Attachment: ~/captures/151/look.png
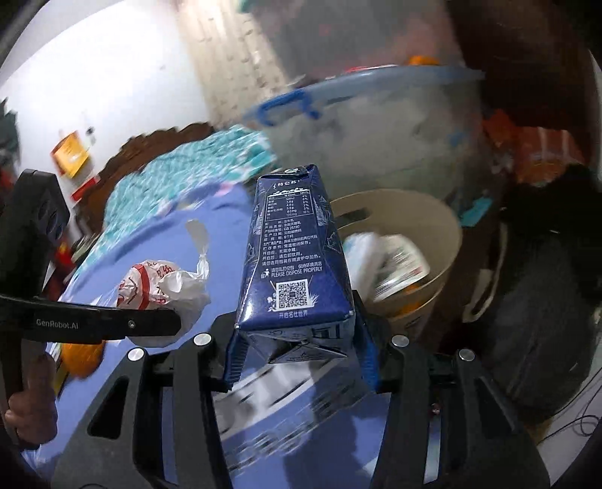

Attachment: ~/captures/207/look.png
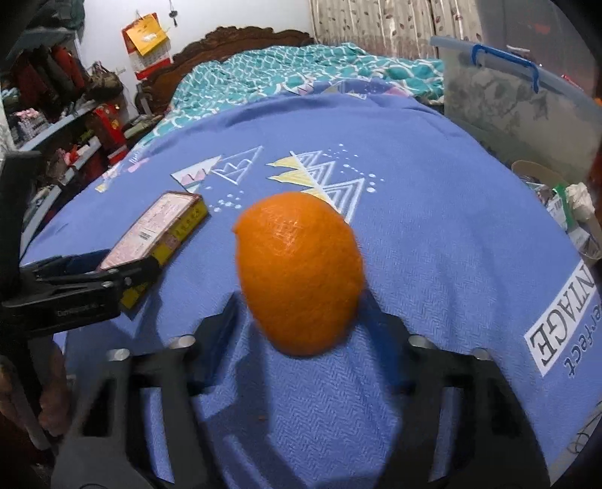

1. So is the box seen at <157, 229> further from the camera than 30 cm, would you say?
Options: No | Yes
No
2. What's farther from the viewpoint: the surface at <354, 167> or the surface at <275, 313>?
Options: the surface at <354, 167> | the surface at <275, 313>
the surface at <354, 167>
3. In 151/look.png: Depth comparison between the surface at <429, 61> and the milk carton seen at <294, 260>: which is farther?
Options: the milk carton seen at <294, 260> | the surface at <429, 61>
the surface at <429, 61>
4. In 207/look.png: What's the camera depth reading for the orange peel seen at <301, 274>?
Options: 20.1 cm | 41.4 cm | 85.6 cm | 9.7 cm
9.7 cm
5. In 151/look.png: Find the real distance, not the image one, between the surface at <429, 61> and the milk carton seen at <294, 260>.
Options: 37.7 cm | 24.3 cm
37.7 cm
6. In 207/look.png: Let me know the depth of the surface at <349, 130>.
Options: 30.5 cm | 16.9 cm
30.5 cm
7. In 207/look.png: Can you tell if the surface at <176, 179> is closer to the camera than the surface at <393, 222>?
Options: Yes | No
No
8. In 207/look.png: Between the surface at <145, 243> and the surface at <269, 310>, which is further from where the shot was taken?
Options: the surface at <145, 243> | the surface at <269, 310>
the surface at <145, 243>
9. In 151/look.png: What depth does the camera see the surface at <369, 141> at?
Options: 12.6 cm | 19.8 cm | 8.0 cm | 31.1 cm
31.1 cm
